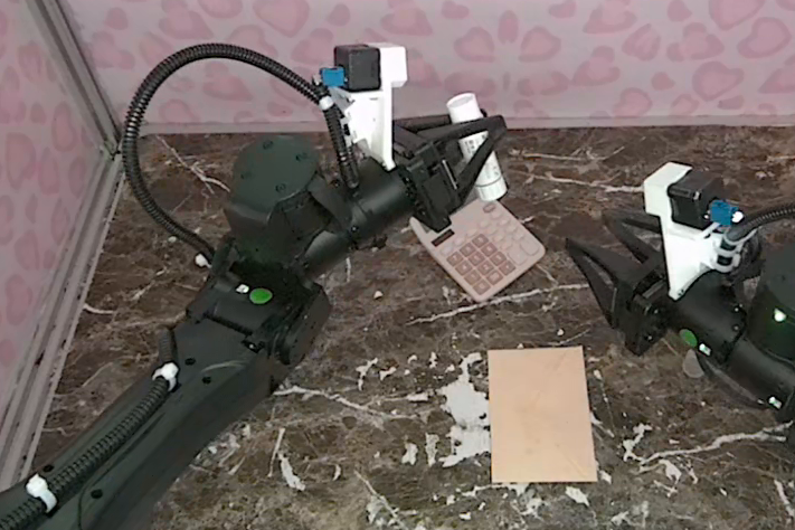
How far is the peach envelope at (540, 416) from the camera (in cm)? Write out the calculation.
Actual size ≈ 11.2 cm
Edge pixels: (490, 418), (591, 413)
Size in the image = sqrt((591 - 490)^2 + (418 - 413)^2) = 101 px
Focal length ≈ 840 px
Depth = focal length * actual size / size in the image = 840 * 11.2 / 101 = 93.1 cm
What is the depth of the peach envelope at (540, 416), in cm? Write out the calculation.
Actual size ≈ 15.2 cm
Edge pixels: (537, 349), (544, 482)
Size in the image = sqrt((544 - 537)^2 + (482 - 349)^2) = 133 px
Depth = focal length * actual size / size in the image = 840 * 15.2 / 133 = 96.0 cm
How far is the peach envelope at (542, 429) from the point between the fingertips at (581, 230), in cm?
33.3
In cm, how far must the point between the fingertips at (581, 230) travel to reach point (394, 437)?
37.8
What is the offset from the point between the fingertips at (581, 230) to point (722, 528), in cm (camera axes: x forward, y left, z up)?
17.3, -16.9, -31.4
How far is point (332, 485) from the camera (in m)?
0.892
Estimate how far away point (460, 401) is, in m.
0.958
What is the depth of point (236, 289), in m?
0.592
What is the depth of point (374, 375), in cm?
97.5
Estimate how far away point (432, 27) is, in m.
1.141
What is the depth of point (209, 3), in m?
1.108
